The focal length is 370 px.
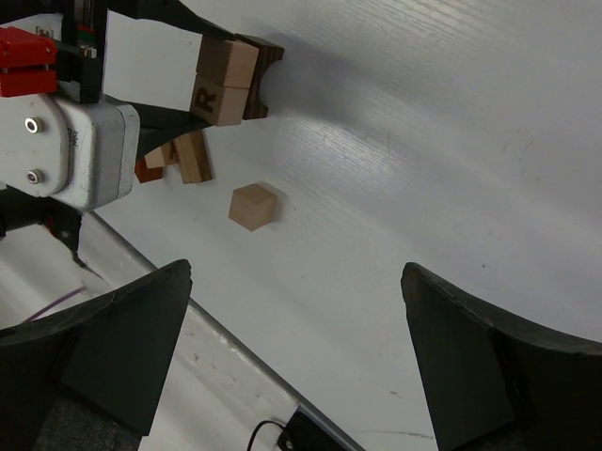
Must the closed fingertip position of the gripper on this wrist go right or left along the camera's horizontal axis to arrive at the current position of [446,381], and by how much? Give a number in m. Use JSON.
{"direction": "right", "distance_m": 0.043}

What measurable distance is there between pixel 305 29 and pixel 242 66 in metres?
0.060

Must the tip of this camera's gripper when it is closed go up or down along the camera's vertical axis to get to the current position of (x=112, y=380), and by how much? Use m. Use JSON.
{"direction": "down", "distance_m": 0.021}

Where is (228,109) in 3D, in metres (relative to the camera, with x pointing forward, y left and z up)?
(0.277, 0.061, 0.086)

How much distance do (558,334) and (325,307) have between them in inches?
11.23

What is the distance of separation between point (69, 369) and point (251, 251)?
1.014 ft

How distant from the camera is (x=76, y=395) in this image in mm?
77

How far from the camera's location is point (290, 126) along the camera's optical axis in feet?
1.033

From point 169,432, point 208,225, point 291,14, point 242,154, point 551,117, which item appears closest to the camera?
point 551,117

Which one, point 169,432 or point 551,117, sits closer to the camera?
point 551,117

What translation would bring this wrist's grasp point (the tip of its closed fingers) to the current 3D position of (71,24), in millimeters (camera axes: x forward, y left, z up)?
(9, 98, 105)

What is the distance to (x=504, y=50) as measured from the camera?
0.221m

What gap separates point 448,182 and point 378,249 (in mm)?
79

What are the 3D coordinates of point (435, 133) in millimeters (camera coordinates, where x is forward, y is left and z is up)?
(256, -88, 62)

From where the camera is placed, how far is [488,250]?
0.261m

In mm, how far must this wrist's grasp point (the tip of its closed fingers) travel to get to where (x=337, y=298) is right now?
205

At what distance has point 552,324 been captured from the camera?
25.3cm

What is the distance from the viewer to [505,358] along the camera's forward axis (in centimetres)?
7.0

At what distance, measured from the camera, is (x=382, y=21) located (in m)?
0.252

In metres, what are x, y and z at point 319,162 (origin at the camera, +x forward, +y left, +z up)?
(0.311, -0.009, 0.052)

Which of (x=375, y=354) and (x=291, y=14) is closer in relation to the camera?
(x=291, y=14)

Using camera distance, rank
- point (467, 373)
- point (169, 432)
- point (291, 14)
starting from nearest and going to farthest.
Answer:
point (467, 373), point (291, 14), point (169, 432)

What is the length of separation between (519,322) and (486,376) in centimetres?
1.7

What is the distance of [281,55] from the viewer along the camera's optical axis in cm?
29.7

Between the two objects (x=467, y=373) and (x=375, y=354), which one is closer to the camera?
(x=467, y=373)

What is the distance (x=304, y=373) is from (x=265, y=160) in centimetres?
23.1

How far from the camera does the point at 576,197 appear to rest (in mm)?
224
